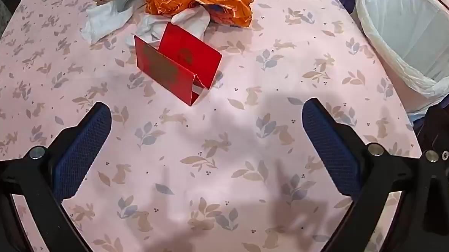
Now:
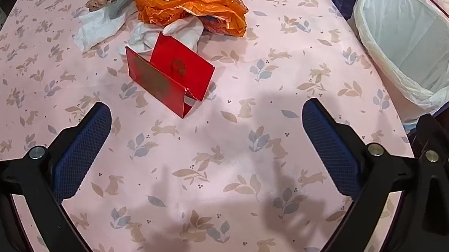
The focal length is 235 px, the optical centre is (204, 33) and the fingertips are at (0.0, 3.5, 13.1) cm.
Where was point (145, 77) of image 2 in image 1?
[153, 66]
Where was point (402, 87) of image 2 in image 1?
[404, 76]
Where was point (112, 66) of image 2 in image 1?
[119, 58]
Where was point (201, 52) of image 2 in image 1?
[208, 42]
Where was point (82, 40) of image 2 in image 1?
[90, 32]
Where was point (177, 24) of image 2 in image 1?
[185, 14]
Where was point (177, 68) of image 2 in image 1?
[184, 57]
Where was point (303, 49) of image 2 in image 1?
[307, 39]
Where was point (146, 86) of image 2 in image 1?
[154, 75]
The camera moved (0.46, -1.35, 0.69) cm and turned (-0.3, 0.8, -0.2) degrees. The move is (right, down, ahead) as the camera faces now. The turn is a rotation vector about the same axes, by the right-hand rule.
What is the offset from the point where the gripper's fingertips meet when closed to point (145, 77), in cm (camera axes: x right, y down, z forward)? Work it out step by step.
In image 1: (153, 66)
Lens distortion: too large to triangulate
Estimated depth ≈ 25.3 cm
Right of the camera ≈ -6.6 cm
Down from the camera ≈ 4.9 cm
From the fingertips = (right, down, depth) − fingertips = (-6.6, 4.9, 25.3) − (0.0, 3.5, 13.1) = (-6.6, 1.4, 12.2) cm
Between the fingers? no
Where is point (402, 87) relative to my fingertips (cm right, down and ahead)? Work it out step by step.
In image 1: (404, 76)
Lens distortion: too large to triangulate
Estimated depth ≈ 21.5 cm
Right of the camera ≈ 25.3 cm
Down from the camera ≈ 7.0 cm
From the fingertips = (right, down, depth) − fingertips = (25.3, 7.0, 21.5) − (0.0, 3.5, 13.1) = (25.3, 3.5, 8.4) cm
Between the fingers? no
